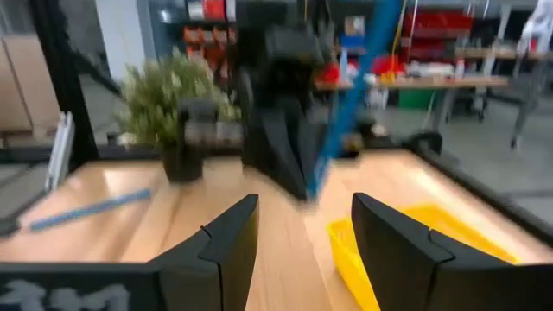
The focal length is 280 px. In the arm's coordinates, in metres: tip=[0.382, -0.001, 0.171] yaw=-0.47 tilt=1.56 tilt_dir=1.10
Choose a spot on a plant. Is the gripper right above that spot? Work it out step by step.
Plant: pixel (174, 79)
Going straight down, the gripper lands: below the image
Error right in the image ≈ -0.169 m
Error up in the image ≈ 0.338 m
Image right, in the arm's axes = (cos(yaw), sin(yaw)) = (cos(-0.47), sin(-0.47)) = (0.892, -0.453)
Image up, in the arm's axes = (-sin(yaw), cos(yaw)) = (0.453, 0.892)
Move = error right × image right + error up × image up = -0.169 × (0.892, -0.453) + 0.338 × (0.453, 0.892) = (0.002, 0.378) m
New position = tip + move = (0.382, -0.001) + (0.002, 0.378) = (0.384, 0.377) m
Length of the move = √(0.002² + 0.378²) = 0.378 m
Lined up (within 0.02 m)? 0.378 ≥ 0.02, so no
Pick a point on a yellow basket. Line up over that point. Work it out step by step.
Yellow basket: pixel (427, 214)
Going straight down, the gripper lands: below the image
Error right in the image ≈ 0.171 m
Error up in the image ≈ 0.198 m
Image right, in the arm's axes = (cos(yaw), sin(yaw)) = (cos(-0.47), sin(-0.47)) = (0.892, -0.453)
Image up, in the arm's axes = (-sin(yaw), cos(yaw)) = (0.453, 0.892)
Move = error right × image right + error up × image up = 0.171 × (0.892, -0.453) + 0.198 × (0.453, 0.892) = (0.242, 0.099) m
New position = tip + move = (0.382, -0.001) + (0.242, 0.099) = (0.624, 0.098) m
Length of the move = √(0.242² + 0.099²) = 0.261 m
Lined up already (within 0.02 m)? 0.261 ≥ 0.02, so no
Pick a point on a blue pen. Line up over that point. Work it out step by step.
Blue pen: pixel (72, 215)
Going straight down, the gripper lands: below the image
Error right in the image ≈ -0.322 m
Error up in the image ≈ 0.256 m
Image right, in the arm's axes = (cos(yaw), sin(yaw)) = (cos(-0.47), sin(-0.47)) = (0.892, -0.453)
Image up, in the arm's axes = (-sin(yaw), cos(yaw)) = (0.453, 0.892)
Move = error right × image right + error up × image up = -0.322 × (0.892, -0.453) + 0.256 × (0.453, 0.892) = (-0.171, 0.374) m
New position = tip + move = (0.382, -0.001) + (-0.171, 0.374) = (0.211, 0.373) m
Length of the move = √((-0.171)² + 0.374²) = 0.411 m
Lined up already (within 0.02 m)? 0.411 ≥ 0.02, so no
